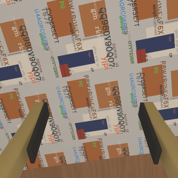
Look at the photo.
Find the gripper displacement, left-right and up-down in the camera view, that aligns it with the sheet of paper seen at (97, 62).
The move is 0.4cm to the right and 0.6cm up.
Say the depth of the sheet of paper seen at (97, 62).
Roughly 19.2cm.
